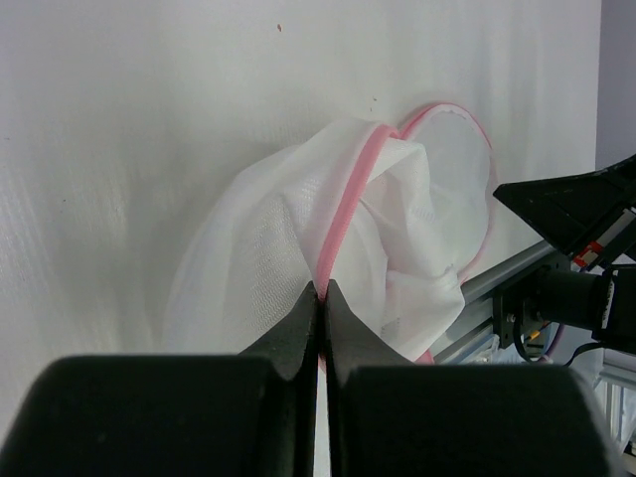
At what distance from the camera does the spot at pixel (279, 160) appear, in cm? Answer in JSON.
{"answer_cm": 19.1}
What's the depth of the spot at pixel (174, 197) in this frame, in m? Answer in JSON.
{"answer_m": 0.188}
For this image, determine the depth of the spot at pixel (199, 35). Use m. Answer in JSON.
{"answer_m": 0.189}
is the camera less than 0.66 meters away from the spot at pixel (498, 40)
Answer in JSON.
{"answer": true}
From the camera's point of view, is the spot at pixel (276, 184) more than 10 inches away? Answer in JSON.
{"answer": false}
